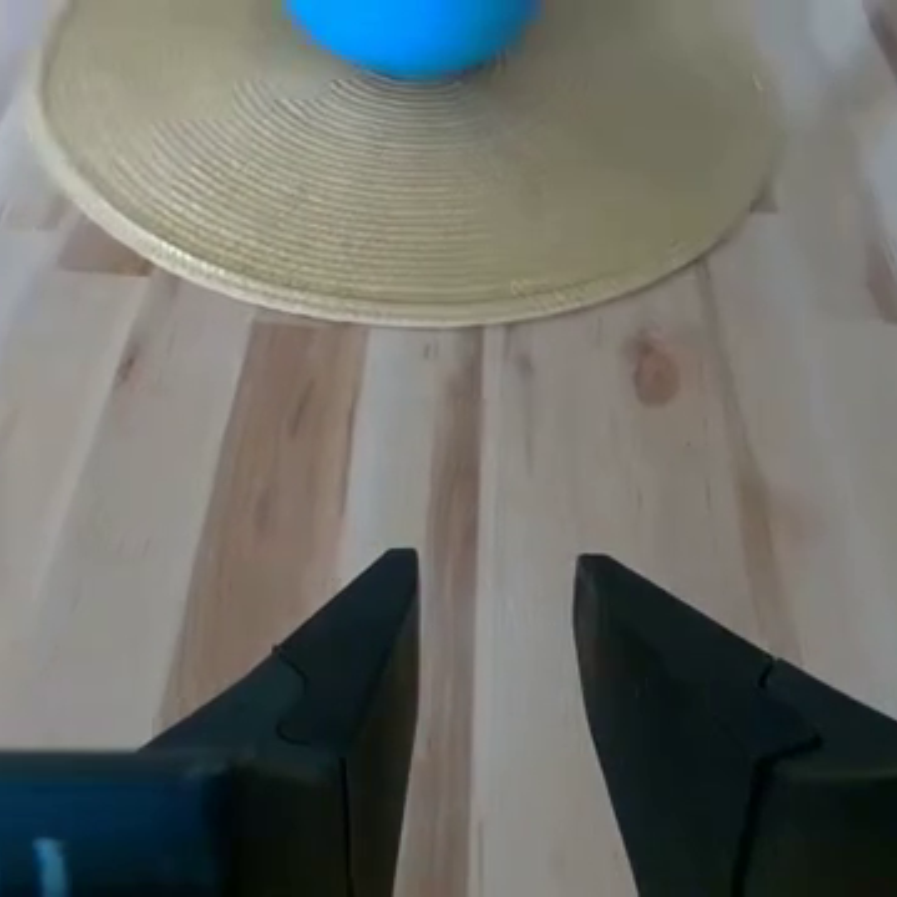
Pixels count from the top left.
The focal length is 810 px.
Tell me which way, left or right, the TCP should go for the blue bowl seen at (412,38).
1: right
2: left
2
Report the distance the blue bowl lies ahead of the fingertips along the gripper's heading.
1: 99 cm
2: 57 cm
3: 33 cm
3
Up or down, and how much, to bring the fingers in line with the blue bowl in the wrist camera picture?
1: 11 cm up
2: 11 cm down
1
